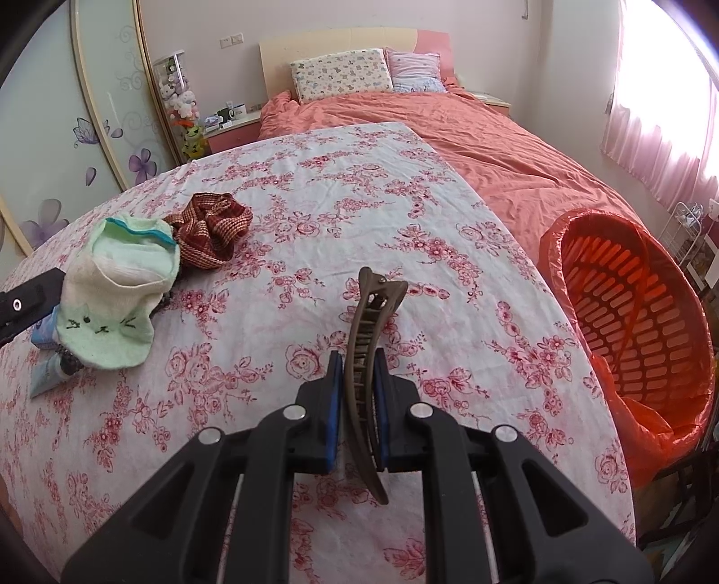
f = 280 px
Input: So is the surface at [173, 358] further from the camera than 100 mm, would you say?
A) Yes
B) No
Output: A
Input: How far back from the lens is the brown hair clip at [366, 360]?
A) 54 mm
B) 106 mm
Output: B
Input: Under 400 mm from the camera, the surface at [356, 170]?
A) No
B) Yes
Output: B
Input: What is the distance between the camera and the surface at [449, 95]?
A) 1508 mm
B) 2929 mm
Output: A
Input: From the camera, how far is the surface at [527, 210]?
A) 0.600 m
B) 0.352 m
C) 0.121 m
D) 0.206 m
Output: A
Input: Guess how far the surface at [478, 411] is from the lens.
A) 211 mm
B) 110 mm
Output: B
